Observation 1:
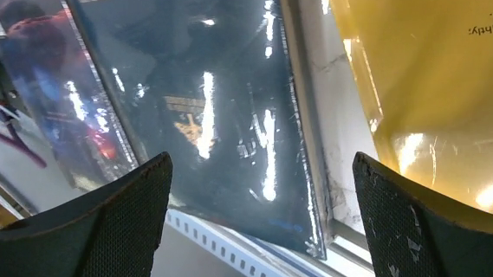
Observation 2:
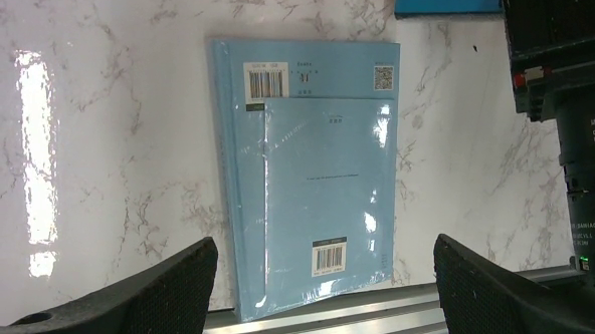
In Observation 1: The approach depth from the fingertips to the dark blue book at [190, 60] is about 2 inches.
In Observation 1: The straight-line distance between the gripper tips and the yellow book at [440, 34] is 3 inches.
